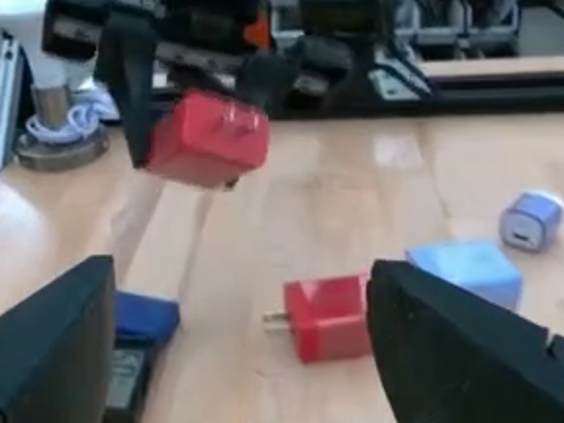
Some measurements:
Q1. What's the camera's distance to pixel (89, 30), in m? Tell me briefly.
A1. It's about 0.344 metres away.

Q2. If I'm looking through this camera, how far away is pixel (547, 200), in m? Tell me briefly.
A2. It's about 0.474 metres away.

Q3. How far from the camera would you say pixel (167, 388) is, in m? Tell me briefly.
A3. Approximately 0.362 metres.

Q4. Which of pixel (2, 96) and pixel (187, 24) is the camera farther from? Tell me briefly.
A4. Pixel (2, 96) is farther.

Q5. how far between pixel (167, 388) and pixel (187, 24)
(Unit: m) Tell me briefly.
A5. Approximately 0.209 metres.

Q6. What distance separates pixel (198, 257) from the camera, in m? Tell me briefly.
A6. About 0.476 metres from the camera.

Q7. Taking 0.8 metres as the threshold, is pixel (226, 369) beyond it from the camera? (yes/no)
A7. no

